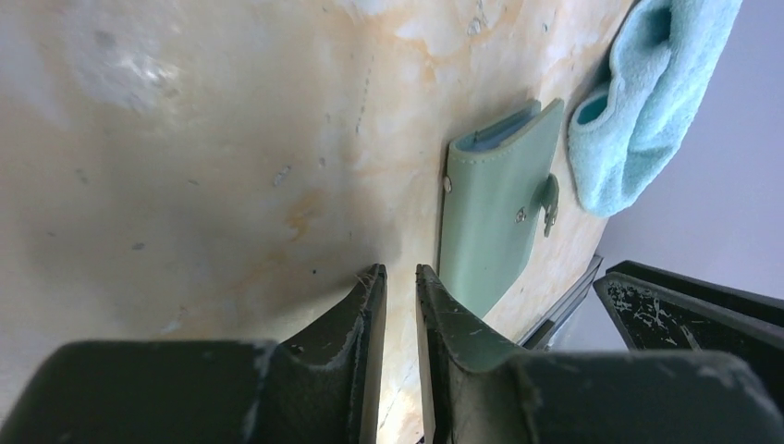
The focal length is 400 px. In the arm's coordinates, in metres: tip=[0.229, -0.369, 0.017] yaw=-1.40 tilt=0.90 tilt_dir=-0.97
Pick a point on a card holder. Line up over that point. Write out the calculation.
Card holder: at (499, 180)
Where the gripper would land: (383, 265)
Offset right in the image ≈ 0.051 m
Offset up in the image ≈ 0.024 m
Image right, in the arm's axes = (cos(yaw), sin(yaw)) = (cos(-1.40), sin(-1.40)) = (0.170, -0.985)
Image up, in the arm's axes = (-sin(yaw), cos(yaw)) = (0.985, 0.170)
Move = offset right × image right + offset up × image up = 0.051 × (0.170, -0.985) + 0.024 × (0.985, 0.170) = (0.032, -0.046) m
Goal = tip + move = (0.229, -0.369) + (0.032, -0.046) = (0.261, -0.415) m
Distance to move = √(0.032² + (-0.046)²) = 0.056 m
Lined up before the move (within 0.02 m)? 0.056 ≥ 0.02, so no
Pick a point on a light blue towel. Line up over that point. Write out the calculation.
Light blue towel: at (662, 46)
Where the gripper would land: (383, 265)
Offset right in the image ≈ 0.251 m
Offset up in the image ≈ 0.057 m
Image right, in the arm's axes = (cos(yaw), sin(yaw)) = (cos(-1.40), sin(-1.40)) = (0.170, -0.985)
Image up, in the arm's axes = (-sin(yaw), cos(yaw)) = (0.985, 0.170)
Move = offset right × image right + offset up × image up = 0.251 × (0.170, -0.985) + 0.057 × (0.985, 0.170) = (0.099, -0.238) m
Goal = tip + move = (0.229, -0.369) + (0.099, -0.238) = (0.328, -0.607) m
Distance to move = √(0.099² + (-0.238)²) = 0.258 m
Lined up before the move (within 0.02 m)? 0.258 ≥ 0.02, so no
